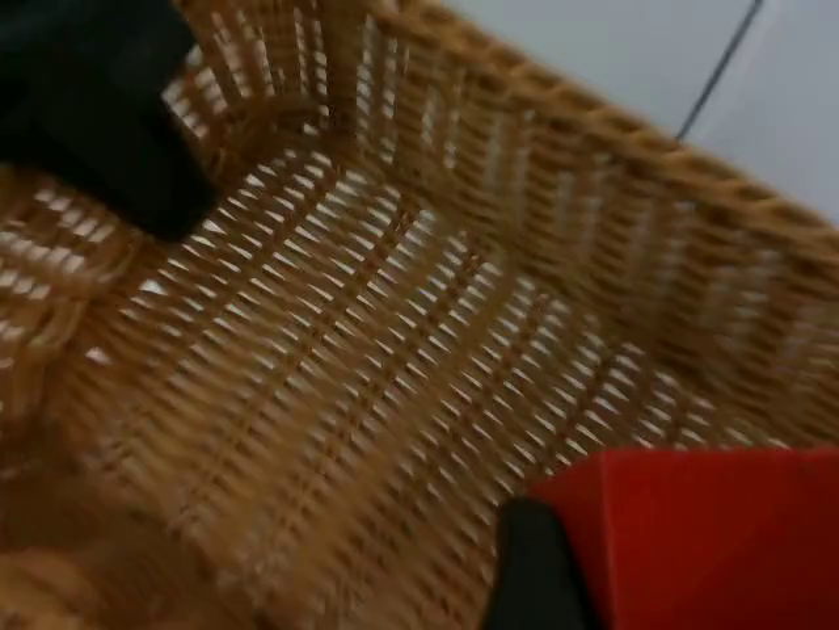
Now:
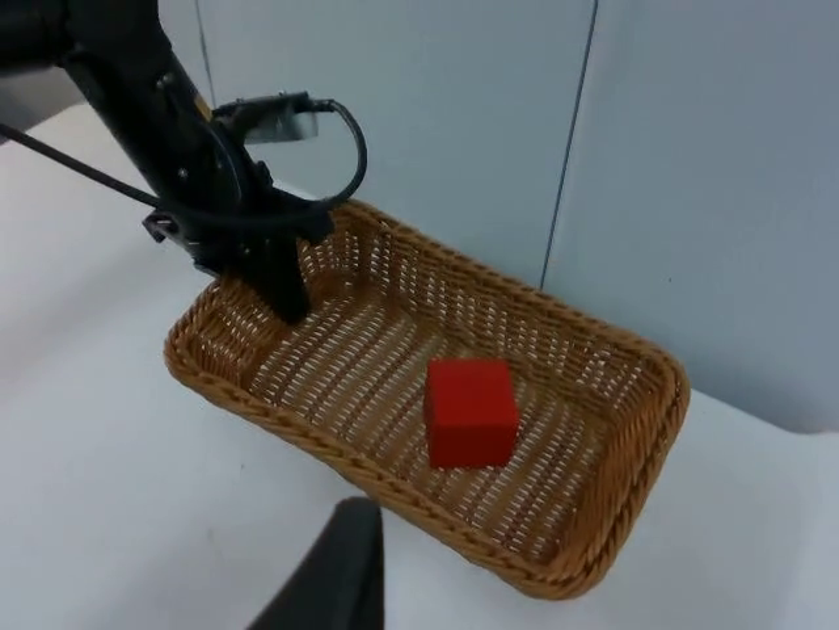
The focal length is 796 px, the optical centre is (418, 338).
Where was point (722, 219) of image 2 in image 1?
out of view
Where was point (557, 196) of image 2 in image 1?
[702, 104]
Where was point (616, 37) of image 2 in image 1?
out of view
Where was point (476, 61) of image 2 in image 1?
out of view
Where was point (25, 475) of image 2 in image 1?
out of view
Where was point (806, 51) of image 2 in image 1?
out of view
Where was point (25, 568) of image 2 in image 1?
out of view
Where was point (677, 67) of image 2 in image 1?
out of view
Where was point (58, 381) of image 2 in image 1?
out of view
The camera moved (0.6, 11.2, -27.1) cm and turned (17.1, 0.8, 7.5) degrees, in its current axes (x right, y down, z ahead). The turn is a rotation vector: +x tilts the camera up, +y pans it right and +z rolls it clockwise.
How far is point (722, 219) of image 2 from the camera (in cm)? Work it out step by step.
Same point in image 1: out of view, so can't triangulate
Depth by eye ≈ 61.3 cm
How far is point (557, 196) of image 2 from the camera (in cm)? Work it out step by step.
Same point in image 1: (702, 104)
Lens distortion: small
With the camera's turn undone = (702, 104) rotated by (-17.1, -0.8, -7.5) degrees = (661, 316)
Shift in y = 316 − 196 = 120 px
Pixels from centre = 316 − 338 = -22 px
Depth = (focal length × move down − pixels from centre × move ahead) / shift = (796 × 11.2 − (-22) × (-27.1)) / 120 = (8915.2 − 596.2) / 120 = 8319 / 120 = 69.3 cm
